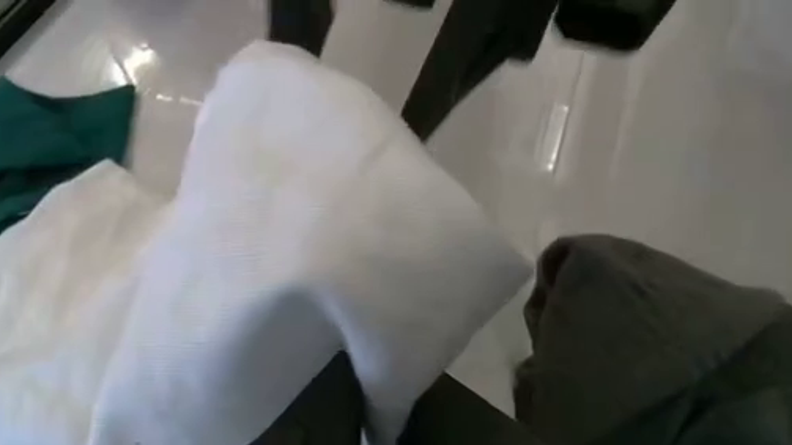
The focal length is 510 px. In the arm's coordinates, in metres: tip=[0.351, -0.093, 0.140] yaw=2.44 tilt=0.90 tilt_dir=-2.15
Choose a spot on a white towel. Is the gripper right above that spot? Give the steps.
White towel: at (372, 354)
Where the gripper would land: (383, 376)
Offset right in the image ≈ 0.000 m
Offset up in the image ≈ -0.005 m, after correcting for the viewing angle (in raw pixels, the point is above the landing spot)
Image right, in the arm's axes = (cos(yaw), sin(yaw)) = (cos(2.44), sin(2.44)) = (-0.764, 0.645)
Image up, in the arm's axes = (-sin(yaw), cos(yaw)) = (-0.645, -0.764)
Move = offset right × image right + offset up × image up = 0.000 × (-0.764, 0.645) + (-0.005) × (-0.645, -0.764) = (0.003, 0.004) m
Target = tip + move = (0.351, -0.093) + (0.003, 0.004) = (0.354, -0.089) m
Distance to move = √(0.003² + 0.004²) = 0.005 m
Lined up (within 0.02 m)? 0.005 < 0.02, so yes
